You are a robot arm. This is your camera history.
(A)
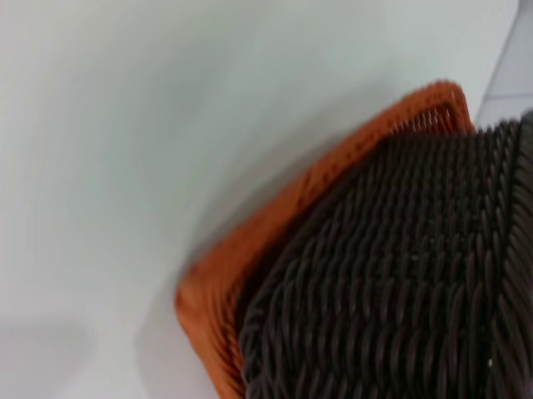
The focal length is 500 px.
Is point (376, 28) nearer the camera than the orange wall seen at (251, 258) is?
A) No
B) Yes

A) No

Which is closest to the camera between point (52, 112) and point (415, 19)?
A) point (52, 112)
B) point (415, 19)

A) point (52, 112)

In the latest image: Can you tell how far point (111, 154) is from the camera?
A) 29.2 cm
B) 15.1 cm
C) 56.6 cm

A) 29.2 cm

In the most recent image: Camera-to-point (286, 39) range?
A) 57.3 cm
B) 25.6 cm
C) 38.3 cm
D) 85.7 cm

C) 38.3 cm

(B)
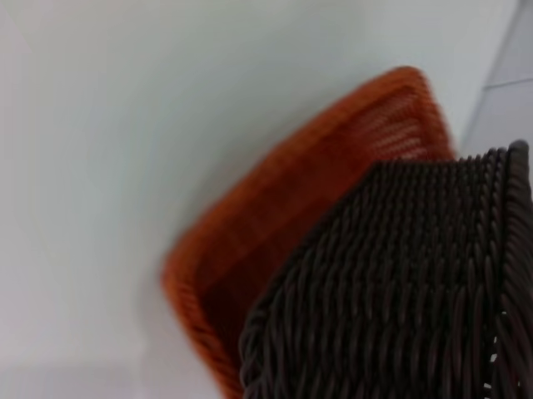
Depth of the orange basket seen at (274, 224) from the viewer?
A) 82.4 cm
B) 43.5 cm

B) 43.5 cm

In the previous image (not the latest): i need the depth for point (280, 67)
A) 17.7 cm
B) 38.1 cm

B) 38.1 cm

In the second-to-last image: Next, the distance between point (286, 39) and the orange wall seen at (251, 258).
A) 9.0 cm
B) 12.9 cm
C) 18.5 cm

C) 18.5 cm

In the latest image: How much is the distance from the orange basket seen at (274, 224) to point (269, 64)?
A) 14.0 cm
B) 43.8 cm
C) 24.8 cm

A) 14.0 cm

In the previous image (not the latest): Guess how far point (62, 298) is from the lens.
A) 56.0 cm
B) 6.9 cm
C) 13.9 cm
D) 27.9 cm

D) 27.9 cm

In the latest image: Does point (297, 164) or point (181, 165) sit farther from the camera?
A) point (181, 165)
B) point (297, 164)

B) point (297, 164)

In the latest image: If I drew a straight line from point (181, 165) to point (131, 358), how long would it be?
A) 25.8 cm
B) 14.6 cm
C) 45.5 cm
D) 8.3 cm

B) 14.6 cm

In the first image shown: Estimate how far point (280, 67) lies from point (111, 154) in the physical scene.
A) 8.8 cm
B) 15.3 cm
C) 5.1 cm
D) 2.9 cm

B) 15.3 cm

